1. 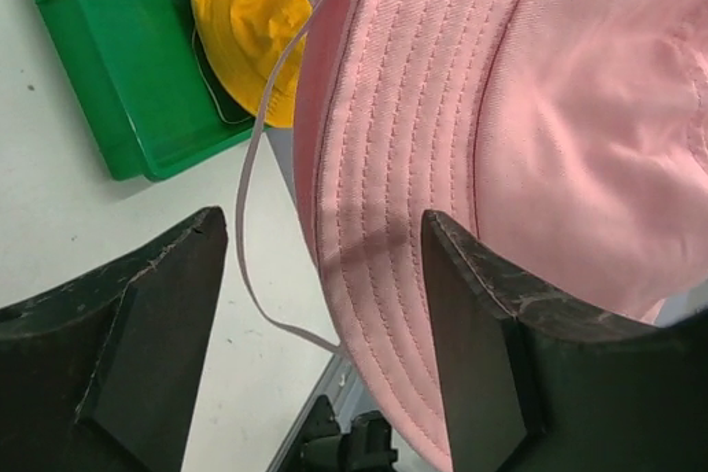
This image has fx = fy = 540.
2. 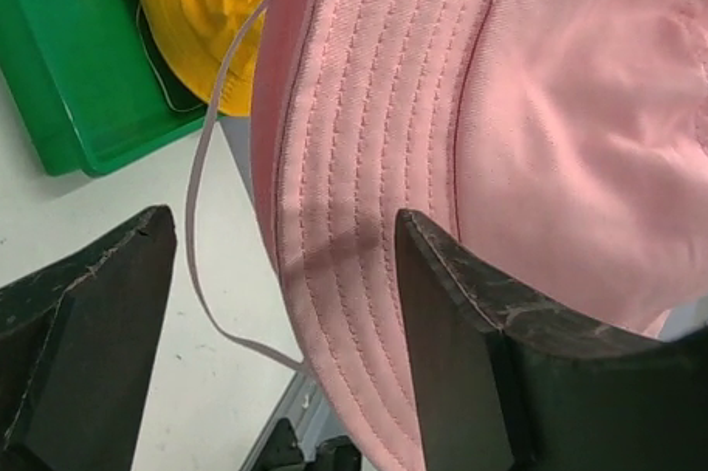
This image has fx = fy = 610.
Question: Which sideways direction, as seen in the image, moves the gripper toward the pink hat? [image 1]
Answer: Right

